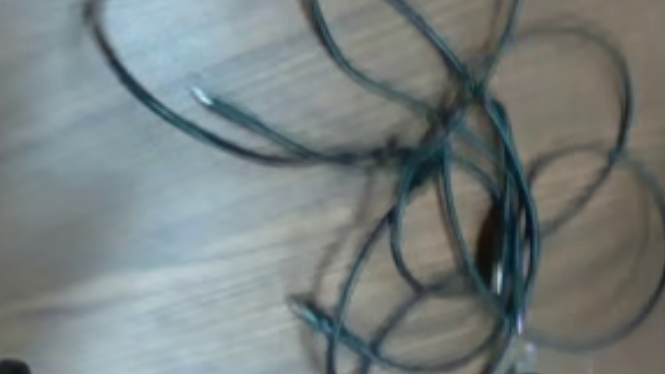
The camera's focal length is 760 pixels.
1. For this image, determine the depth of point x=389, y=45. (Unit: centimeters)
41.3 cm.
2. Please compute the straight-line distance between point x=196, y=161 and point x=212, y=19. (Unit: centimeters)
7.3 cm.
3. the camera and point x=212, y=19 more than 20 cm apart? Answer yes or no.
Yes.
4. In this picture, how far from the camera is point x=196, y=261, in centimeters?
38.5 cm.
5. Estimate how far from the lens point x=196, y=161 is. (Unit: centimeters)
38.0 cm.
